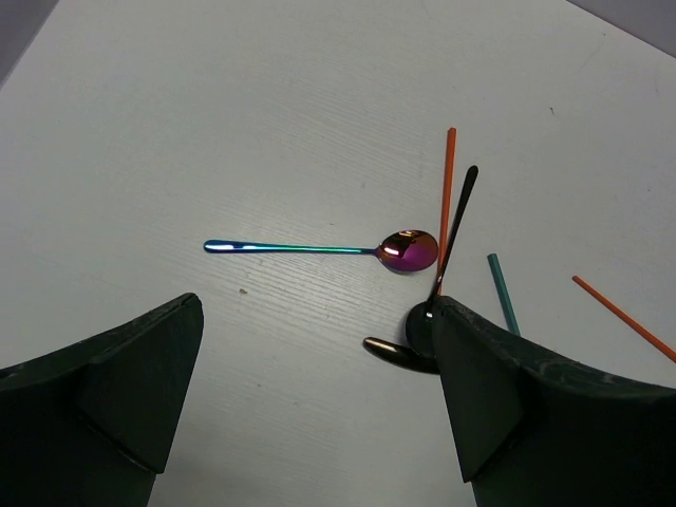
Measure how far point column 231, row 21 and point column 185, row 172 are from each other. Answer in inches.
6.6

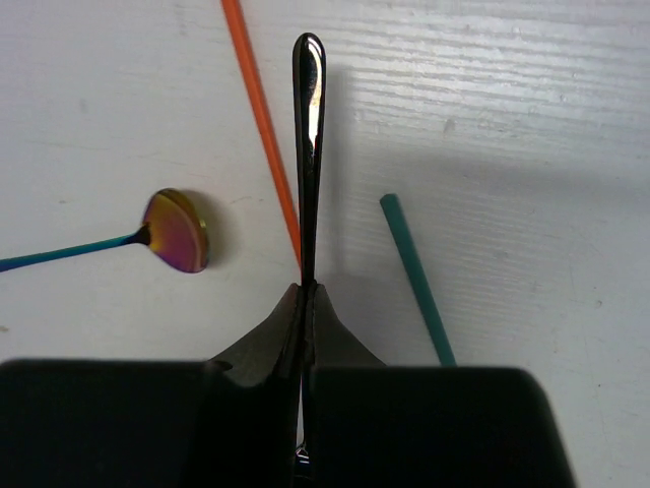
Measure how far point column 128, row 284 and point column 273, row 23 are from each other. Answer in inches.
5.7

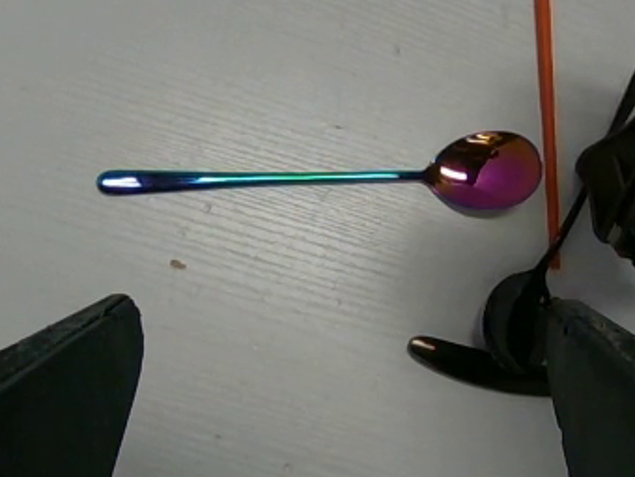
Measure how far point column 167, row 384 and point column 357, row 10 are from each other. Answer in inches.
8.1

